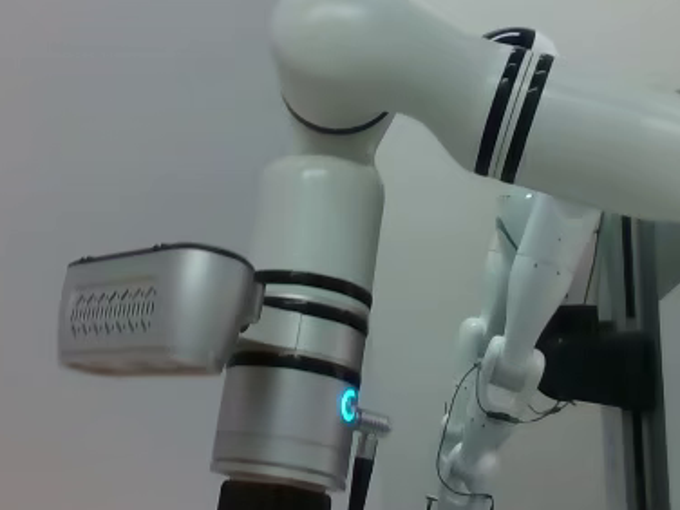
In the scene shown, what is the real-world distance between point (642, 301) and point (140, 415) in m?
1.390

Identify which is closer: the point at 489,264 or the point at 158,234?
the point at 158,234

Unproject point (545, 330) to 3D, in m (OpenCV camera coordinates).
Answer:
(0.370, 0.136, 2.018)

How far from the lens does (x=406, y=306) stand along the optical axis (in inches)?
101.48

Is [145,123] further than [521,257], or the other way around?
[521,257]

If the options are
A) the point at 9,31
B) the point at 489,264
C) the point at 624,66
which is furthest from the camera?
the point at 624,66

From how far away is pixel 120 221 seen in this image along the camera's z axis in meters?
0.810

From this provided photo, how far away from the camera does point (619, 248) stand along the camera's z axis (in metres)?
2.056

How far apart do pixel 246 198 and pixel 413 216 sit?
1774 mm

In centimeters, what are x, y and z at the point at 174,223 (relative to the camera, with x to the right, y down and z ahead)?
(-12.3, -2.4, 81.0)

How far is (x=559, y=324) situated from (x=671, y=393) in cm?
22.3

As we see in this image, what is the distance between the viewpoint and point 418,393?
2589 mm

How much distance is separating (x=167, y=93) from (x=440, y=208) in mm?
1793

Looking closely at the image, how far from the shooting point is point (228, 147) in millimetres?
808

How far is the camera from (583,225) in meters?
1.866

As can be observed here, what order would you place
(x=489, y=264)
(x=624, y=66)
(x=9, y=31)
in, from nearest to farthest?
(x=9, y=31)
(x=489, y=264)
(x=624, y=66)

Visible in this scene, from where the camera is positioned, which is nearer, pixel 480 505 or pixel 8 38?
pixel 8 38

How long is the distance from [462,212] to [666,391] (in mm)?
724

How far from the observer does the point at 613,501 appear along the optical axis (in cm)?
210.5

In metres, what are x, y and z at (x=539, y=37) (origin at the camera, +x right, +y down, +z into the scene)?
(0.370, -0.406, 2.074)

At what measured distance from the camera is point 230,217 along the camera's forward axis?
0.810m

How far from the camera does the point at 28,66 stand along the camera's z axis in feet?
2.639

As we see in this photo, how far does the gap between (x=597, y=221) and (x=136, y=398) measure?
1.242 m
